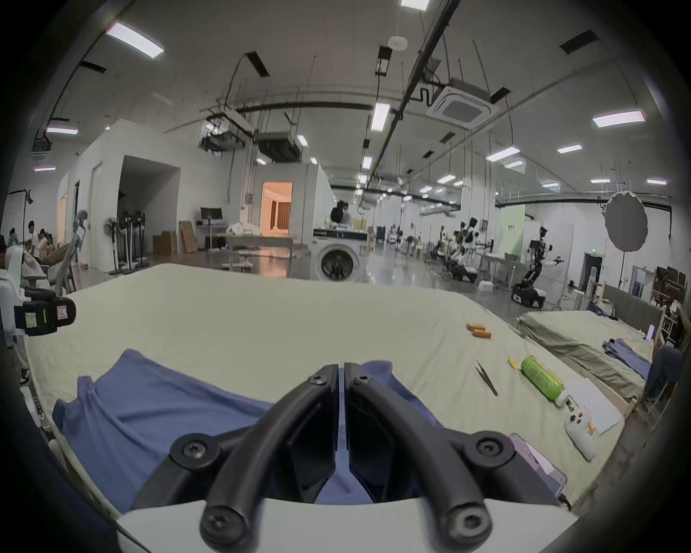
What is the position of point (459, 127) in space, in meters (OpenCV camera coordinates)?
(4.168, -5.488, 5.454)

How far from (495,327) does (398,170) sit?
927.3 centimetres

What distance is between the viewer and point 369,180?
7.742 metres

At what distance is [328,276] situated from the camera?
7.417ft

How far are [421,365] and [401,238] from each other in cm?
771.7

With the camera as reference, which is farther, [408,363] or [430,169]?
[430,169]

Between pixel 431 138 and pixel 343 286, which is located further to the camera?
pixel 431 138

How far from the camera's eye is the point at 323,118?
6.355 m

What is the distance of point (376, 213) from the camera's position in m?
7.810

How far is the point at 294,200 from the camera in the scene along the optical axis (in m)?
6.686

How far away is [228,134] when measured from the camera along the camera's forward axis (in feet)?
14.398

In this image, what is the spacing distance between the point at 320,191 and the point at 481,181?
19.302 feet

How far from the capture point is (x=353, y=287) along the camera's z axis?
1.039 metres

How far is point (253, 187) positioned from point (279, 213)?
1416 mm

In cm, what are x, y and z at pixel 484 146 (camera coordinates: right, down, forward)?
(499.8, -472.1, 527.4)

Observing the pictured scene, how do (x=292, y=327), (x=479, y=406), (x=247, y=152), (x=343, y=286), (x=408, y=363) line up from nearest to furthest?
(x=479, y=406), (x=408, y=363), (x=292, y=327), (x=343, y=286), (x=247, y=152)

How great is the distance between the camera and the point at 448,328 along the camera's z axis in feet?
2.150

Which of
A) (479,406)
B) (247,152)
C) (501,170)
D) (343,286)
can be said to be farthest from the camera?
(501,170)

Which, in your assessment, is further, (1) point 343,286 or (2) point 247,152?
(2) point 247,152

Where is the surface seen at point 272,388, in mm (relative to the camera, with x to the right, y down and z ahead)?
(-139, 210, 335)

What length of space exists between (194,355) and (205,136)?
728.2 centimetres

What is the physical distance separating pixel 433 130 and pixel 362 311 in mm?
8532

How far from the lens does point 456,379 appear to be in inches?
15.27
